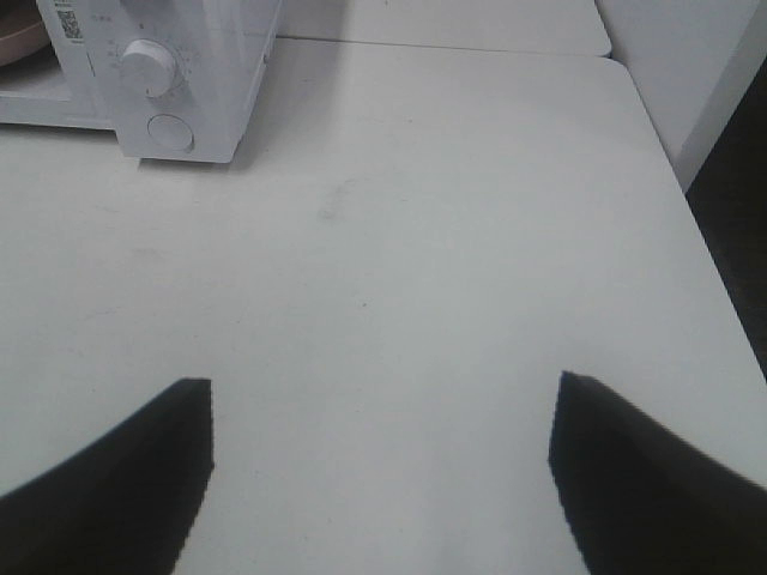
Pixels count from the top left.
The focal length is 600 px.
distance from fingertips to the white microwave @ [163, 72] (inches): 15.3
